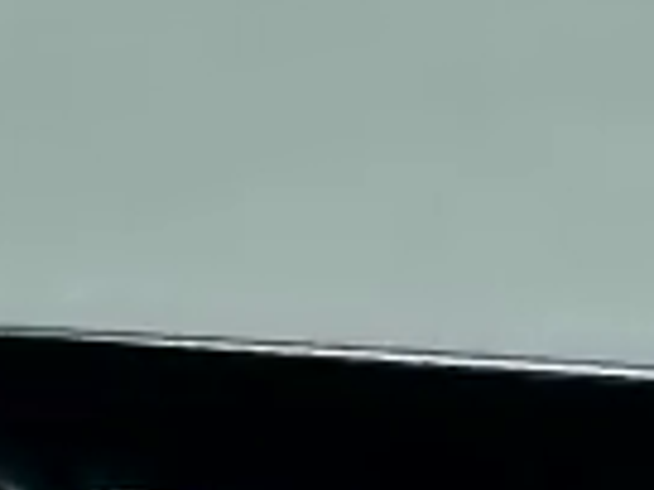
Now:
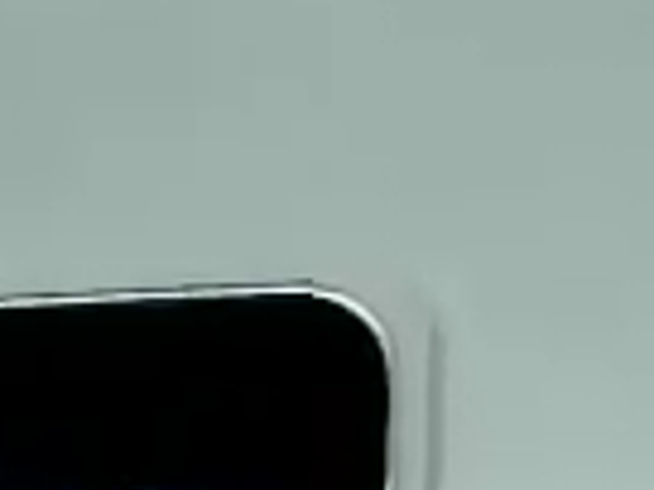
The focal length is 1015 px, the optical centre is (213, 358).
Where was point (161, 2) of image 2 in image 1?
out of view
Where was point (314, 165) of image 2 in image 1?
out of view
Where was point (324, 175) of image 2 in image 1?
out of view
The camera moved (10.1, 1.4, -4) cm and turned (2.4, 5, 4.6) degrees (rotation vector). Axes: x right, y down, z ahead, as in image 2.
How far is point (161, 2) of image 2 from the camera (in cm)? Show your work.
In image 1: out of view, so can't triangulate
Estimated depth ≈ 20.4 cm
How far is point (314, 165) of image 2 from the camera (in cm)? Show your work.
In image 1: out of view, so can't triangulate
Estimated depth ≈ 17.6 cm
